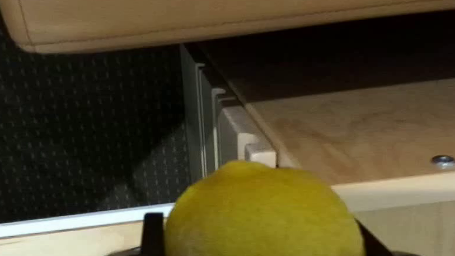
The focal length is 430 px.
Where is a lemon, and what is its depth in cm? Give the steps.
Location: (265, 242)
Edges: (166, 247), (362, 244)
Span in pixels = √((362 − 166)² + (247 − 244)²) = 196 px
True span ≈ 6.1 cm
Depth = focal length × true span ÷ span in pixels = 430 × 6.1 ÷ 196 = 13.4 cm
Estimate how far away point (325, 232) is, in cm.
13.1
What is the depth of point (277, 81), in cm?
45.3
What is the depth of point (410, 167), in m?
0.257
